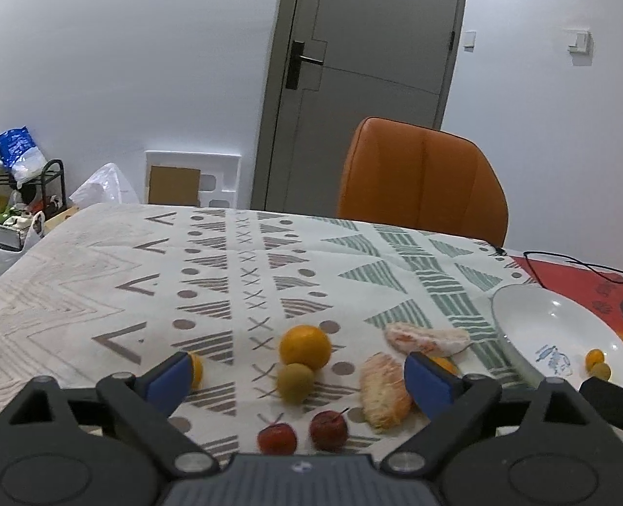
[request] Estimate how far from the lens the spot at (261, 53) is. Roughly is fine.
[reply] 1.5 metres
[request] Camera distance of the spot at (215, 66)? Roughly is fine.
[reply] 1.5 metres
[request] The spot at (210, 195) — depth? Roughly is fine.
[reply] 1.7 metres
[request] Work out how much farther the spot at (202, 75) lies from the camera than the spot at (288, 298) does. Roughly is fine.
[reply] 1.1 metres
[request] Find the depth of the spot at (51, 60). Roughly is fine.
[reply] 1.3 metres
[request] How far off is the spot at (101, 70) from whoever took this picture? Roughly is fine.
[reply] 1.3 metres
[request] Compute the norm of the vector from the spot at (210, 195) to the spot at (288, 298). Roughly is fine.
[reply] 1.5 metres
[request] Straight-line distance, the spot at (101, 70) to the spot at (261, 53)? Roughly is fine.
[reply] 0.8 metres
